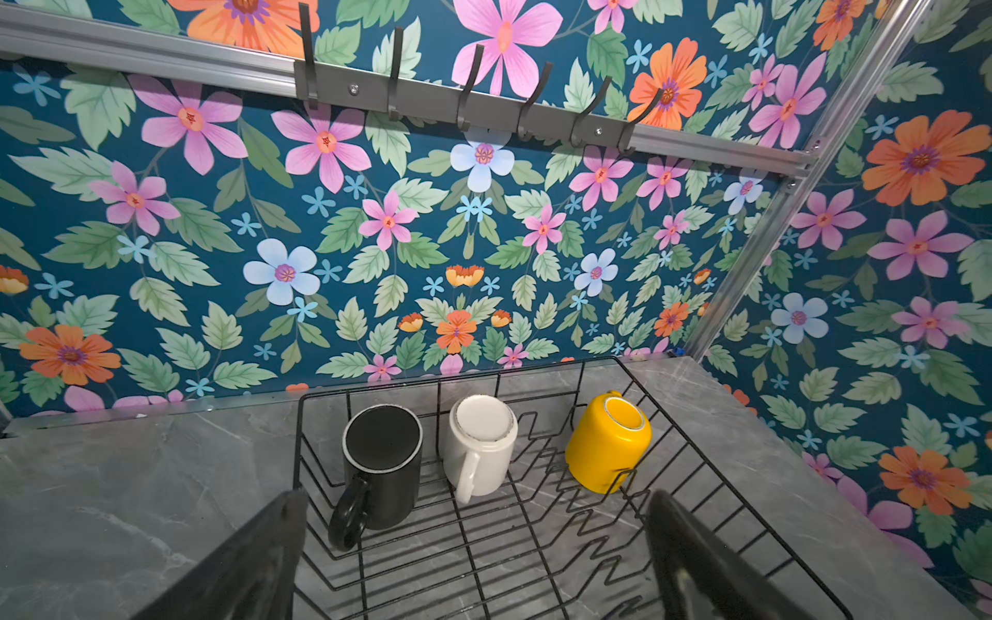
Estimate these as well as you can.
(1) The yellow mug at pixel [611, 437] is fixed in place; which horizontal direction should the black mug at pixel [384, 433] be shifted to reach it?
[A] left
[B] right
Solution: B
(2) The black mug at pixel [384, 433] is the destination. Which way should the dish rack at pixel [542, 549] be pushed: left or right?
[A] left
[B] right
Solution: A
(3) Is the black mug at pixel [384, 433] narrower than a width of 1in?
[A] Yes
[B] No
Solution: B
(4) Assuming the dish rack at pixel [542, 549] stays put, should the yellow mug at pixel [611, 437] be carried down or up in the picture to reach it?
[A] down
[B] up
Solution: A
